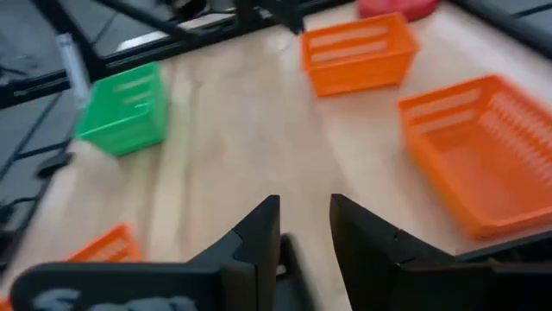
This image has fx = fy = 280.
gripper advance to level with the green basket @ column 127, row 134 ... 28.4 cm
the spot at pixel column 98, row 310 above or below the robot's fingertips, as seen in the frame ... Below
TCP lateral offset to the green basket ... Left: 22.4 cm
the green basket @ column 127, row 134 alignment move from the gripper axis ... Left: 22.4 cm, down: 5.2 cm
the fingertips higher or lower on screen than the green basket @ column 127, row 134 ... Lower
